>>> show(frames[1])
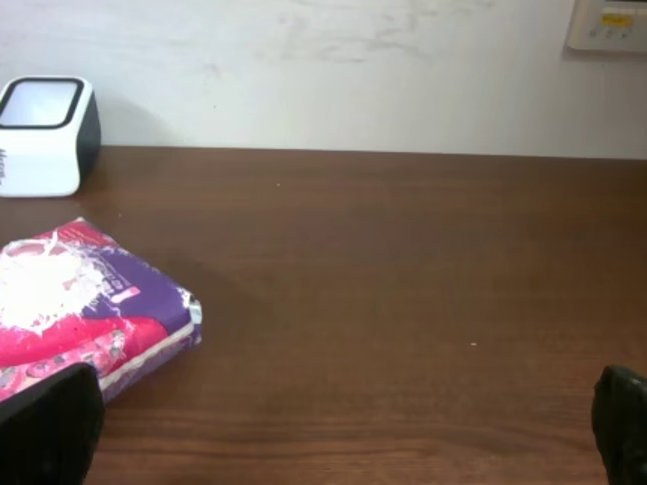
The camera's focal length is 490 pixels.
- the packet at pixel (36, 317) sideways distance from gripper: 16.3 centimeters left.
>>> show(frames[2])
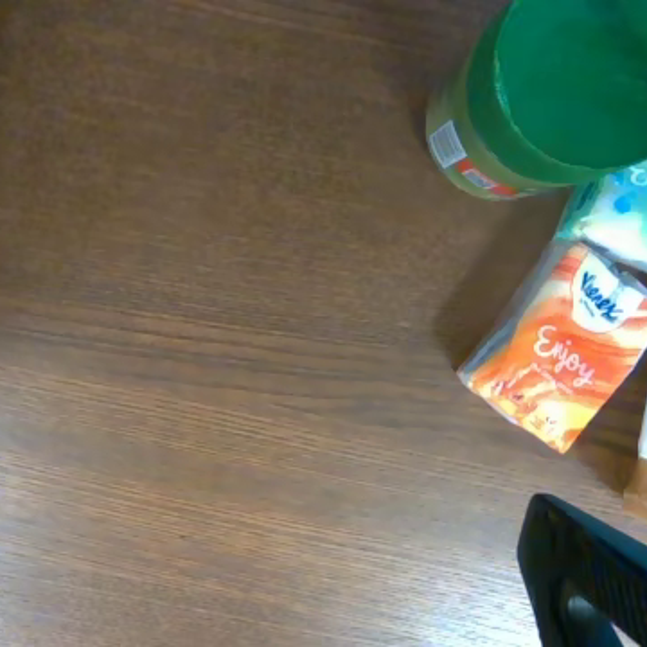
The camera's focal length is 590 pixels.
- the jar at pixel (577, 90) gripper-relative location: 10.5 centimeters right; 5.9 centimeters up; 12.1 centimeters forward.
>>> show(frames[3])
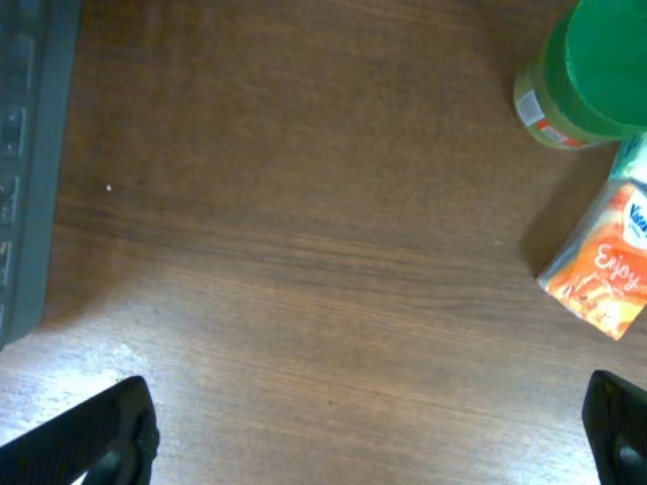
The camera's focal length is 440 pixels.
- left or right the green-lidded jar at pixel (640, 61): Right.
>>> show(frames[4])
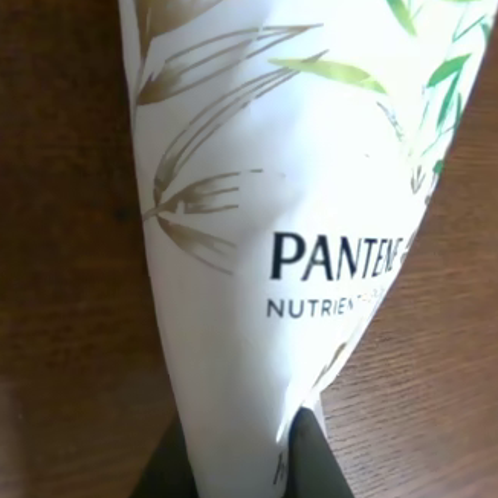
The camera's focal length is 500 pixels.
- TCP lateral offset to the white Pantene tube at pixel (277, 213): 0.6 centimeters right.
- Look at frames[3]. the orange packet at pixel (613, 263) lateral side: Right.
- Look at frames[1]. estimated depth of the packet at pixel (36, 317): 25.8 centimeters.
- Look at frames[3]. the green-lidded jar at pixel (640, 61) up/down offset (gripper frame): 6.1 centimeters up.
